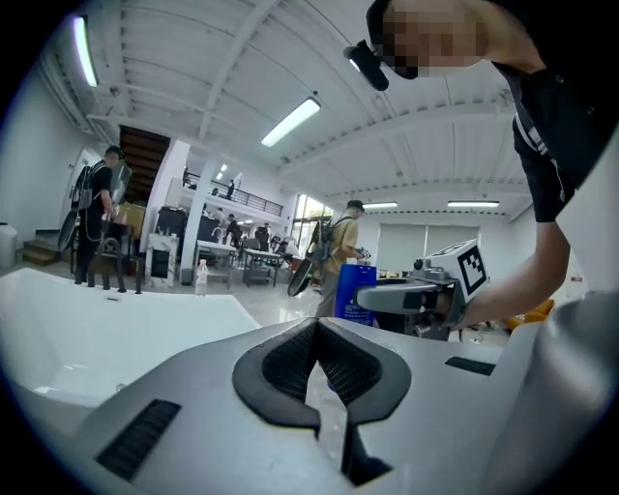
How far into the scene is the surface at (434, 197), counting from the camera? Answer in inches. Roughly 122.0 inches.
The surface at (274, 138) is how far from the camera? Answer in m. Roughly 1.894 meters.
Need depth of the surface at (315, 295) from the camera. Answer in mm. Roughly 3429 millimeters.
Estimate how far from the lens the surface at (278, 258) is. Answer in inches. Roughly 134.3 inches.
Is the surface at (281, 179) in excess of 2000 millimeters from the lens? Yes.
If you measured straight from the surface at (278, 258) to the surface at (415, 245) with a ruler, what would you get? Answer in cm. Roughly 458.1 centimeters.
